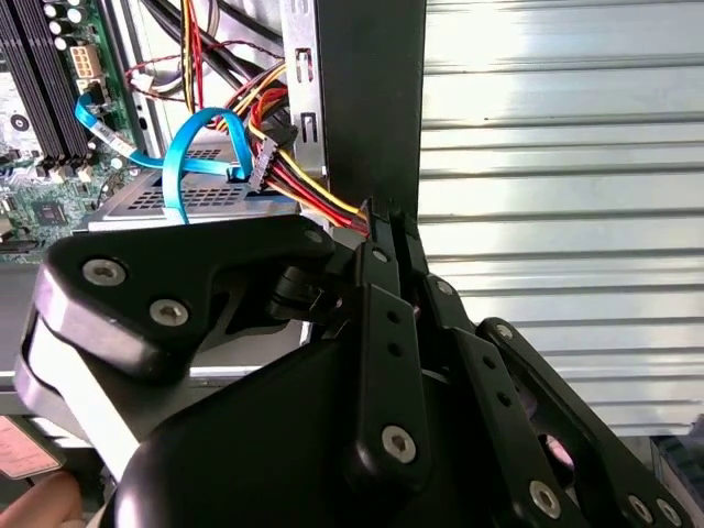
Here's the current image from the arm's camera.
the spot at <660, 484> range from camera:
9 centimeters
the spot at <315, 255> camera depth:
11 centimeters
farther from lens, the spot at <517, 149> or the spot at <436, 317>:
the spot at <517, 149>
